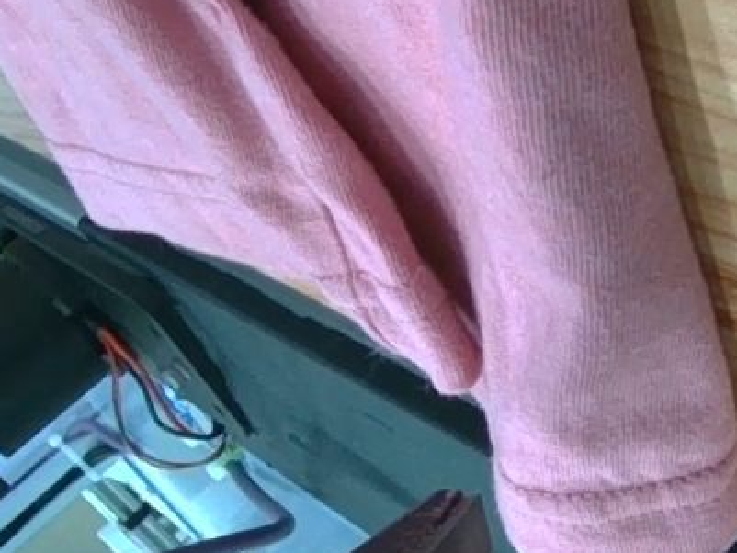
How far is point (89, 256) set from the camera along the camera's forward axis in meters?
0.441

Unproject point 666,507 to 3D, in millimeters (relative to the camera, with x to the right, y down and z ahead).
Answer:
(42, 33, 164)

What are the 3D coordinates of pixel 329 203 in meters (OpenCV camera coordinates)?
(-0.004, -0.011, 0.183)

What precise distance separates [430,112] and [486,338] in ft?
0.111

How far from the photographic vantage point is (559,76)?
12.0 cm

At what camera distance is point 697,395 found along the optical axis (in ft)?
0.499

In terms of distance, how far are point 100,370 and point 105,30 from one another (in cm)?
31.2

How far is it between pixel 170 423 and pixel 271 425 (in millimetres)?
65

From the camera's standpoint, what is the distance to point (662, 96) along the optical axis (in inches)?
5.17

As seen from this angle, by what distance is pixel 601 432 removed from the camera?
0.512 feet

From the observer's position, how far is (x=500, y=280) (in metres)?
0.157

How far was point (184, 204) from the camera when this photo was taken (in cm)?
25.5

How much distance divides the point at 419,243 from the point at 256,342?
17.8 centimetres

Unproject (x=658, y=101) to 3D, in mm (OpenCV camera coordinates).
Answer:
(33, -20, 133)

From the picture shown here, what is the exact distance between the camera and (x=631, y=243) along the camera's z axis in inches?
5.23

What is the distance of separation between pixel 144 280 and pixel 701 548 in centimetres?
27.5

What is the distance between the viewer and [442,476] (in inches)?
12.42
